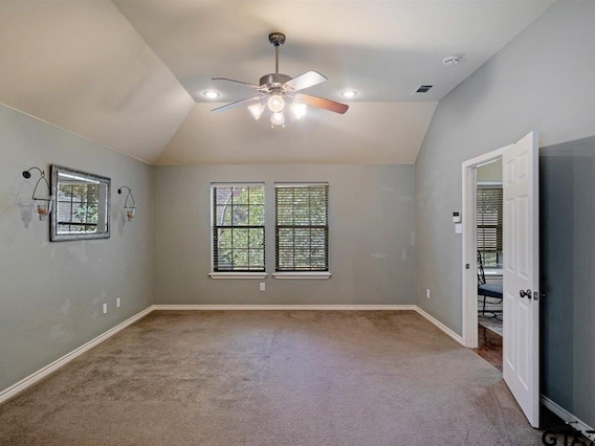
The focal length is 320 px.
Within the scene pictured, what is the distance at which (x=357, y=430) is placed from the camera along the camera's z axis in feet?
7.03

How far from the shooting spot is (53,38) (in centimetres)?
230

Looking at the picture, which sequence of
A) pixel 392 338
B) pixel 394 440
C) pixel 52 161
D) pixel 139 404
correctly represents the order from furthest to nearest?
pixel 392 338 → pixel 52 161 → pixel 139 404 → pixel 394 440

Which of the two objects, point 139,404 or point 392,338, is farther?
point 392,338

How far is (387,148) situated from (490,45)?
83.6 inches

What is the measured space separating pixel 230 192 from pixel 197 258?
4.00 feet

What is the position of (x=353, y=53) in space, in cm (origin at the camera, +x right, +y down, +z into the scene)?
(52, -157, 295)

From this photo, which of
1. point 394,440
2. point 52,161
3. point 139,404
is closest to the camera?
point 394,440

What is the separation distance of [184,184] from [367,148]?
2989mm

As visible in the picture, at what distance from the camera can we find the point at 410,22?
2.47 m

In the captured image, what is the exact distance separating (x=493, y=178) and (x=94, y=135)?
594cm

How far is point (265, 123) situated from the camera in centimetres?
444

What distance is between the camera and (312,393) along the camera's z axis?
262cm

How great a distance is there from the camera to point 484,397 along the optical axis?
2.55 m

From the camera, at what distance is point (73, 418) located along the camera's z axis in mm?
2279

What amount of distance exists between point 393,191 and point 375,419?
3618mm

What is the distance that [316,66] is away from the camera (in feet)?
10.5

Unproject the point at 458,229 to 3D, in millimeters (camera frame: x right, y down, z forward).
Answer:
(1861, 80, 3677)

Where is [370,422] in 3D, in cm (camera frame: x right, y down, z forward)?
(51, 141, 223)

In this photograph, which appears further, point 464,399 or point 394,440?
point 464,399

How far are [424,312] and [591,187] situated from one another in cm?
309

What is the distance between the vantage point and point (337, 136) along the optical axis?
468cm

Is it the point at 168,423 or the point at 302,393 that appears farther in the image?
the point at 302,393
